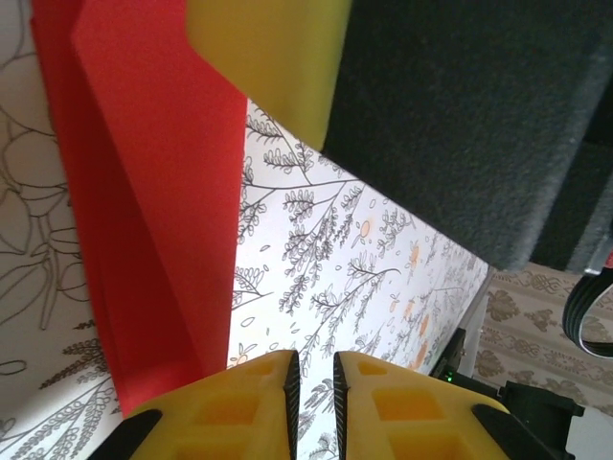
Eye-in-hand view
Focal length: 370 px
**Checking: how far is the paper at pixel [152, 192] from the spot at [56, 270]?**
Around 27 millimeters, point to point.

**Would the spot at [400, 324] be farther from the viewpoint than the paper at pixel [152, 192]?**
Yep

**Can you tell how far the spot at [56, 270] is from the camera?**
The spot at [56, 270] sits about 78 millimeters away.

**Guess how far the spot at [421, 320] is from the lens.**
Depth: 337 millimeters.

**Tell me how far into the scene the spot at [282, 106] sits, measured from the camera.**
The spot at [282, 106] sits about 49 millimeters away.

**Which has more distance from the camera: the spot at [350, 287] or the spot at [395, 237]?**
That would be the spot at [395, 237].

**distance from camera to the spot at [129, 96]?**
Around 81 millimeters.

